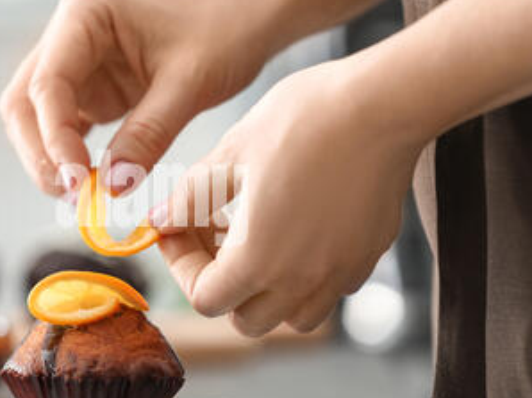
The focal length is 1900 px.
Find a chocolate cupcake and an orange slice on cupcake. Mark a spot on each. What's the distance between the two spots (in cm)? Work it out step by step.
Chocolate cupcake: at (93, 373), depth ≈ 79.5 cm
Orange slice on cupcake: at (81, 297), depth ≈ 81.1 cm
Offset across the image ≈ 3.2 cm
Depth offset = 81.1 − 79.5 = 1.6 cm
Total distance = √(offset across the image² + depth offset²) = √(3.2² + 1.6²) = 3.6 cm
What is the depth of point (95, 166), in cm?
84.9
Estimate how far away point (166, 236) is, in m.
0.790
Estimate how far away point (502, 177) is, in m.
0.800
